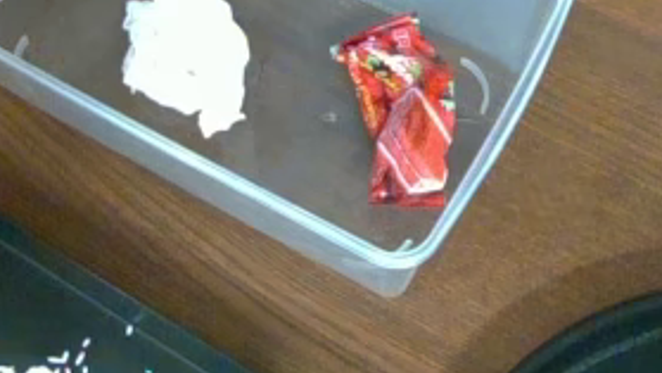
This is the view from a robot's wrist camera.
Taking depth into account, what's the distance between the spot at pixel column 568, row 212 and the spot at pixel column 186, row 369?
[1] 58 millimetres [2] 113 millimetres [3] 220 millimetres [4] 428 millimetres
3

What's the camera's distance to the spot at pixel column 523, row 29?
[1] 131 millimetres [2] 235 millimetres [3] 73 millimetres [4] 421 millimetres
4

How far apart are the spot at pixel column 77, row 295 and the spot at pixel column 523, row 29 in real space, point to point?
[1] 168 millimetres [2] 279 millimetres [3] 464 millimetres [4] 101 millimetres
2

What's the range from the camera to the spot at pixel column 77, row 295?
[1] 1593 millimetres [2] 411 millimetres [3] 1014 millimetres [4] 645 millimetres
2

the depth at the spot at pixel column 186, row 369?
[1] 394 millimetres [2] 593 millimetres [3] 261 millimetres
1

